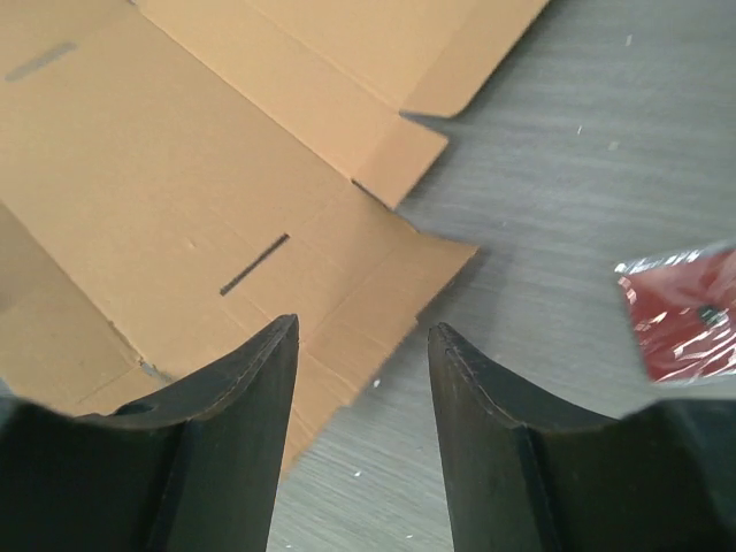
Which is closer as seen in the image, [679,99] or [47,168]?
[679,99]

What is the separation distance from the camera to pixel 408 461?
0.941 ft

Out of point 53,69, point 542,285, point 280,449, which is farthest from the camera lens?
point 53,69

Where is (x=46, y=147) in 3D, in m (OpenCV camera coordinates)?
(-0.239, -0.094, 0.330)

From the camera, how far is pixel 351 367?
0.23 m

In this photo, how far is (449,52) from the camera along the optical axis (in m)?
0.30

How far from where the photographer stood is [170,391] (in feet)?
0.28

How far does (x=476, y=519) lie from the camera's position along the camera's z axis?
0.09 m

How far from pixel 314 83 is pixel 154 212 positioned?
150 millimetres

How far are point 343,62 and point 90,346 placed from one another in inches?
10.32

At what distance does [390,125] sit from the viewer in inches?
12.46

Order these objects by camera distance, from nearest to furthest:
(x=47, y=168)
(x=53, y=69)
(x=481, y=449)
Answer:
(x=481, y=449) → (x=47, y=168) → (x=53, y=69)

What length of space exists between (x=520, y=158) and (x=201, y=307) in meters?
0.22

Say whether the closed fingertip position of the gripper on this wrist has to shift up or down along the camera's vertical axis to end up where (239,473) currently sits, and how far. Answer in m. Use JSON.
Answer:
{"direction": "down", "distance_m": 0.021}

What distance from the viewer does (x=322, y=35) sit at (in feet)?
1.15

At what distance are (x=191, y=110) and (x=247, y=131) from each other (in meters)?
0.05

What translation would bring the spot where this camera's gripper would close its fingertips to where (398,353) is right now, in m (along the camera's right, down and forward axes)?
(0.022, 0.034, 0.149)

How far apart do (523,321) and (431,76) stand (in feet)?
0.57

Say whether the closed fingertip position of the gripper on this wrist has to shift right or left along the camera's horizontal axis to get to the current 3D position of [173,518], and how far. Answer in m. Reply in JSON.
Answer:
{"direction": "left", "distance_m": 0.025}

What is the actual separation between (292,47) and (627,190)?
0.848 feet

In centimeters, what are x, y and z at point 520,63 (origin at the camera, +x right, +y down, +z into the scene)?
(9.7, -13.6, 28.7)

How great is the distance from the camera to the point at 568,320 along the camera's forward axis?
0.26 metres

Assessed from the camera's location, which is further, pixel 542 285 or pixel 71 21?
pixel 71 21

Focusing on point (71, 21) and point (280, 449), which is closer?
point (280, 449)

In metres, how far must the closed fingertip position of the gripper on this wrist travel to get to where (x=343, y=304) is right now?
0.13

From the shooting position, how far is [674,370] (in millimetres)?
233

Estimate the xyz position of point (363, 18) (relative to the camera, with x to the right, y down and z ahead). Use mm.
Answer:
(-4, -195, 339)
